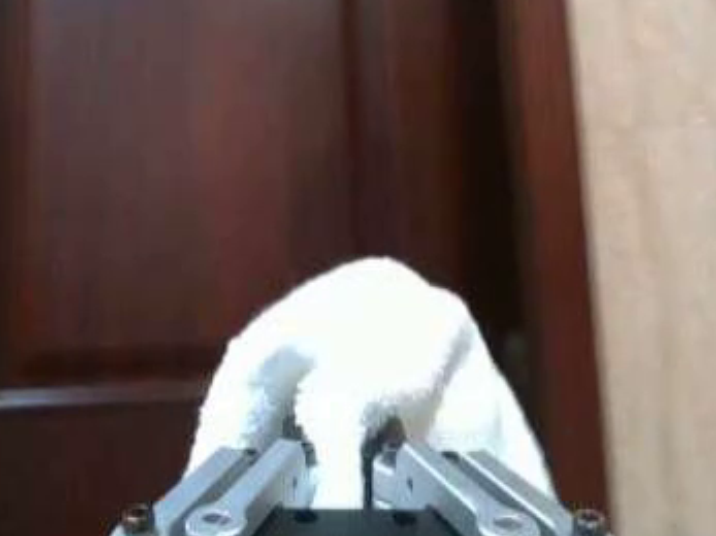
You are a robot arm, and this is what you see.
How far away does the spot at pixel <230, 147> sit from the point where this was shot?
Roughly 75 centimetres from the viewpoint.
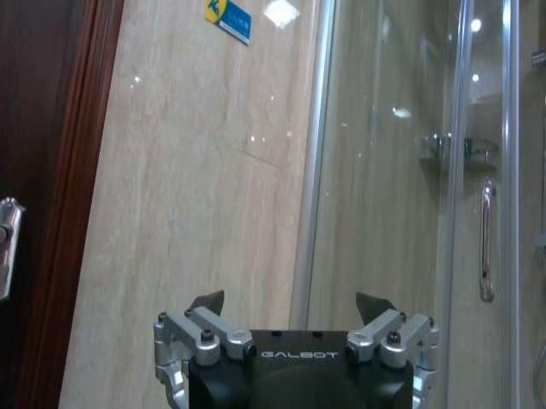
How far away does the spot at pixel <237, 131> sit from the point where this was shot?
Roughly 67 centimetres from the viewpoint.
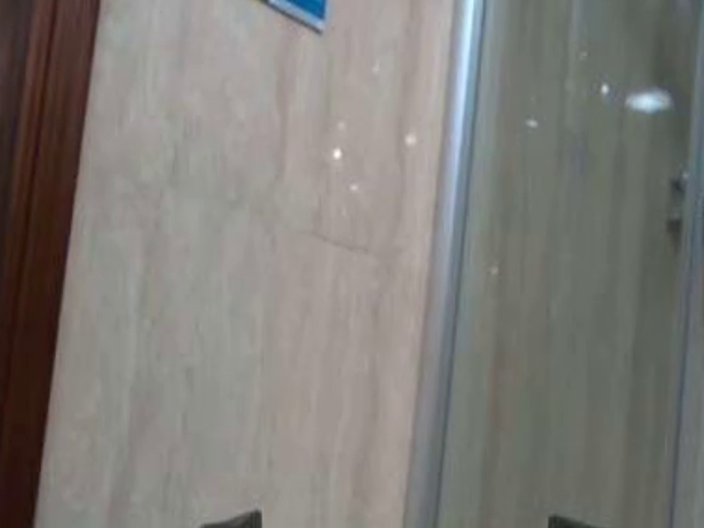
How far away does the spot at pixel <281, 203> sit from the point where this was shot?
Roughly 79 centimetres from the viewpoint.
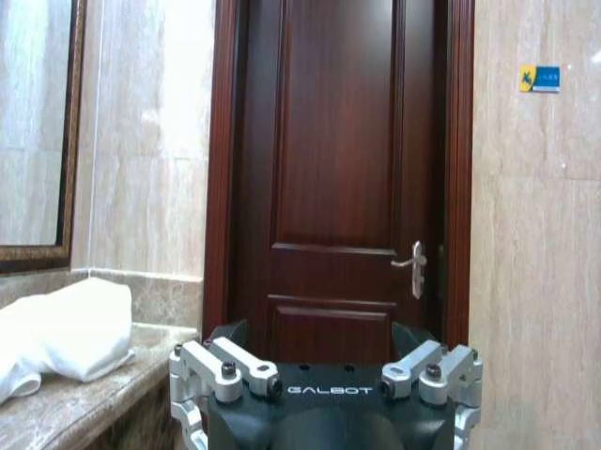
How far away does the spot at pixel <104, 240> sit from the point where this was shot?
Roughly 96 centimetres from the viewpoint.
